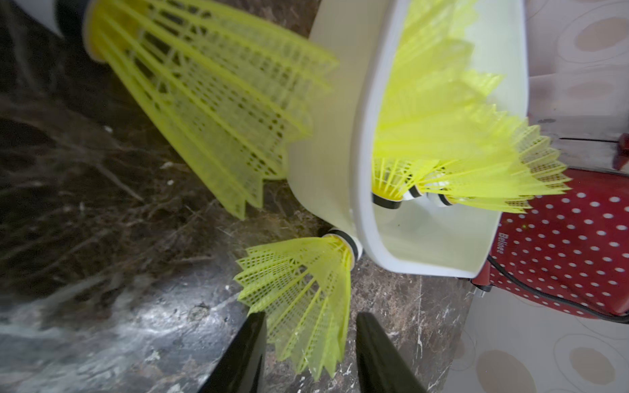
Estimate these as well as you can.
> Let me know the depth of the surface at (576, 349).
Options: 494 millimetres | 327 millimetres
494 millimetres
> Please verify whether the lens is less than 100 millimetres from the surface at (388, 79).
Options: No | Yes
Yes
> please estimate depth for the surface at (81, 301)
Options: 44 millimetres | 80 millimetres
80 millimetres
